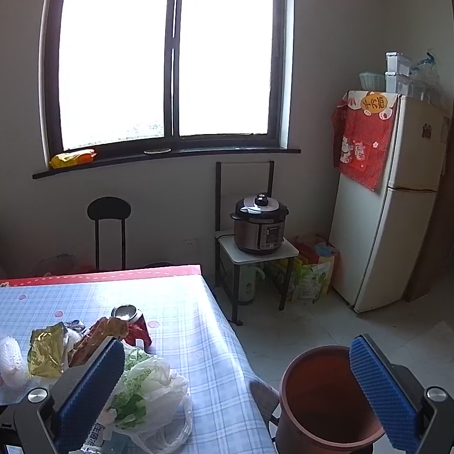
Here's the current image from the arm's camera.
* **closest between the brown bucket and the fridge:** The brown bucket.
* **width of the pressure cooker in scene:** 26.6 cm.
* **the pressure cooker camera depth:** 134.2 cm.
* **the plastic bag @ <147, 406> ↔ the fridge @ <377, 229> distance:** 144.3 cm.
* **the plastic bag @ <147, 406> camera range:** 36.5 cm.
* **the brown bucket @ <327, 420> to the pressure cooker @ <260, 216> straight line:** 97.0 cm.
